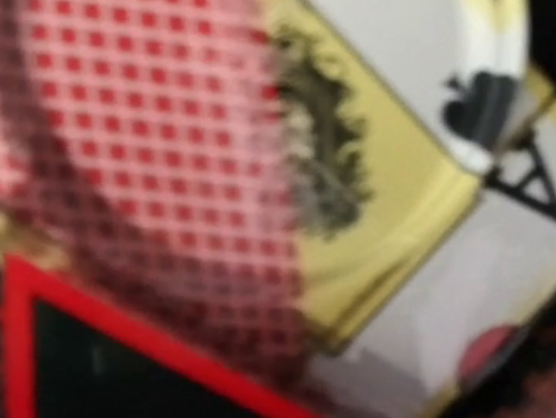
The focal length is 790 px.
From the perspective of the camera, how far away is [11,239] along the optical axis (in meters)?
0.08

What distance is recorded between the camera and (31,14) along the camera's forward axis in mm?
87

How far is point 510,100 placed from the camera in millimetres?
100

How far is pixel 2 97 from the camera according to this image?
3.47 inches

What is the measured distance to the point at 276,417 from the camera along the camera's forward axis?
89 mm

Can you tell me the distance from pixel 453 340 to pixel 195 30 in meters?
0.05

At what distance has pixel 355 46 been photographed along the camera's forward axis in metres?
0.10

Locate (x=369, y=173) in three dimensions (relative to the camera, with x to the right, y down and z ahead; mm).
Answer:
(11, -4, 99)

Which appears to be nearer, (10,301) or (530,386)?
(10,301)

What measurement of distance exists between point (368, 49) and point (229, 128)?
2.0 centimetres

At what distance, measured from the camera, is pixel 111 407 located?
3.35 inches

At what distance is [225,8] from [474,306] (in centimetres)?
5.1

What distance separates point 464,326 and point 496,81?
0.108ft

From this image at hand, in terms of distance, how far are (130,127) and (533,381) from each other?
0.06 meters

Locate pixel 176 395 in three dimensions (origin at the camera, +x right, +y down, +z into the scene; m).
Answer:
(-0.011, 0.021, 0.087)

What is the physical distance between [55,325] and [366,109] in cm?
4.5

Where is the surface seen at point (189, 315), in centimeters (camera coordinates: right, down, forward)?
(-1.1, 1.3, 9.6)

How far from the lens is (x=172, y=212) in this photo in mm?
95

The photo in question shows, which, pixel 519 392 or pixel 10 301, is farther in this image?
pixel 519 392

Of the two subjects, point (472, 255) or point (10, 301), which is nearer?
point (10, 301)

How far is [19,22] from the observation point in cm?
8.7
